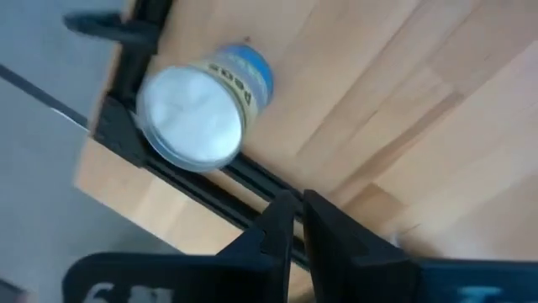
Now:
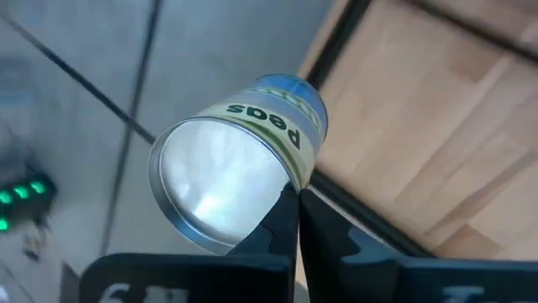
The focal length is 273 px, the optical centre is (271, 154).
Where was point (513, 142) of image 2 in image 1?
[438, 81]
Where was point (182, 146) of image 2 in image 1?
moved
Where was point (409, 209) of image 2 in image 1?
[312, 167]
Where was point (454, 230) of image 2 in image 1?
[360, 189]
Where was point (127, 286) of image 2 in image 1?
on the gripper
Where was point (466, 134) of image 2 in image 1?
[386, 68]
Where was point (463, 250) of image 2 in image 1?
[367, 210]
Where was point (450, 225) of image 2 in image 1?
[357, 183]
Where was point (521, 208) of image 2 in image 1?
[432, 162]
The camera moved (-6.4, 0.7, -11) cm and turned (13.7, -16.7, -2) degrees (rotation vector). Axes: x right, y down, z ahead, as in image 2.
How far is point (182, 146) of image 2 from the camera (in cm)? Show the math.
Match in image 1: it moved, so can't triangulate
Estimated depth ≈ 12.5 cm
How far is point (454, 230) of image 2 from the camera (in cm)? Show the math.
Match in image 1: (360, 189)
Lens distortion: small
Without the rotation = (360, 189) rotated by (-13.7, 16.7, 2) degrees = (469, 277)
Parallax in y = 277 - 230 = 47 px
Pixels from centre = 277 - 154 = 123 px
Depth = (focal length * move down - pixels from centre * move ahead) / parallax = (273 * 0.7 - 123 * (-11)) / 47 = (191.1 - (-1353)) / 47 = 1544.1 / 47 = 32.9 cm
